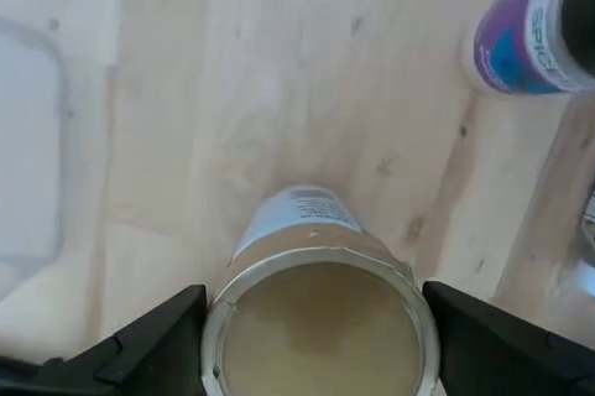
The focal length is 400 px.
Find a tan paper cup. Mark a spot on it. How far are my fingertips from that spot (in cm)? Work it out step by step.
Where the fingertips would meet: at (311, 297), depth ≈ 11.0 cm
Tan paper cup: at (322, 339), depth ≈ 9.0 cm
Ahead = object depth - fingertip depth = 9.0 - 11.0 = -2.0 cm
Right of the fingertips ≈ 0.1 cm
Down from the fingertips ≈ 0.6 cm
Distance = √(ahead² + right² + down²) = √((-2.0)² + 0.1² + 0.6²) = 2.1 cm
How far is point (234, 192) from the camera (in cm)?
23.0
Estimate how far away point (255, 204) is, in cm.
23.0
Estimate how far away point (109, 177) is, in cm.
23.8
